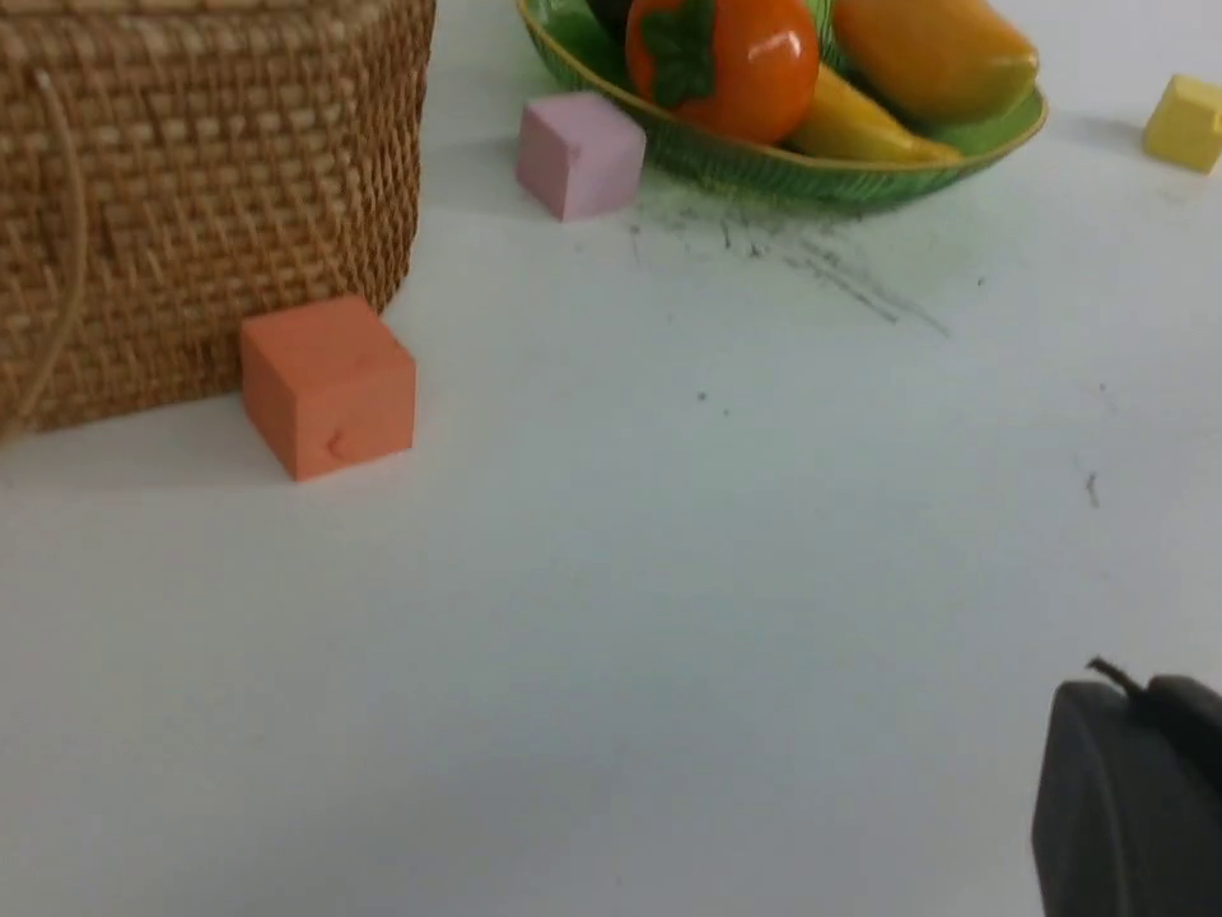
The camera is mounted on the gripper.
Give me the direct distance from the pink cube near (578, 170) to the banana near (850, 129).
=> about 118 millimeters
Say the depth of the pink cube near (578, 170).
=> about 433 millimeters
I'm curious how wide the pink cube near (578, 170) is.
=> about 48 millimeters
